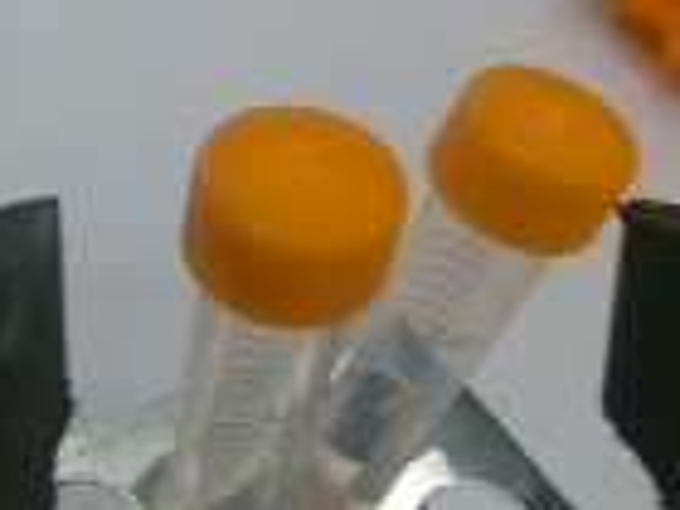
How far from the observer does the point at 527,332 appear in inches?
10.94

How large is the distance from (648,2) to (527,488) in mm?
270

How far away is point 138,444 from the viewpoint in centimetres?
13.4

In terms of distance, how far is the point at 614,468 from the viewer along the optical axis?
255 mm

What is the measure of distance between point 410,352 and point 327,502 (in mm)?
24

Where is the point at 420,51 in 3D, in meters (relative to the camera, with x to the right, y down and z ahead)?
(0.025, -0.067, 0.354)

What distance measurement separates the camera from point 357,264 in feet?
0.320

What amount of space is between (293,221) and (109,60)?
8.97 inches

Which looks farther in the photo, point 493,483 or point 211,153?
point 493,483

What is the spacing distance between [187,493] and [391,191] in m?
0.049

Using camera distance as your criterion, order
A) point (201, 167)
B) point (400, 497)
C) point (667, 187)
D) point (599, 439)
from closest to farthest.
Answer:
point (201, 167) → point (400, 497) → point (599, 439) → point (667, 187)

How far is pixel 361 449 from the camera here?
0.139 meters

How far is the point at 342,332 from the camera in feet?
0.351

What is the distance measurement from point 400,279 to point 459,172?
0.016 metres

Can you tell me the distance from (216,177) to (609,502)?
17.9 cm

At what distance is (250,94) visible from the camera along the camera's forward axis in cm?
31.3

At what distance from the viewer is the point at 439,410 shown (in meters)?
0.139

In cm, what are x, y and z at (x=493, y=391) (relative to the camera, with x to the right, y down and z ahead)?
(3.6, 3.3, 26.0)

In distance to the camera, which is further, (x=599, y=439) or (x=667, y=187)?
(x=667, y=187)

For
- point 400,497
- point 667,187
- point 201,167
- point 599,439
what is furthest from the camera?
point 667,187

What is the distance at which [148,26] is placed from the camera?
1.058ft

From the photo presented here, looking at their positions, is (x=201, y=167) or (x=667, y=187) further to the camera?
(x=667, y=187)

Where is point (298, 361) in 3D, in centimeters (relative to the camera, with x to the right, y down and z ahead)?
(-0.4, 1.1, 10.6)
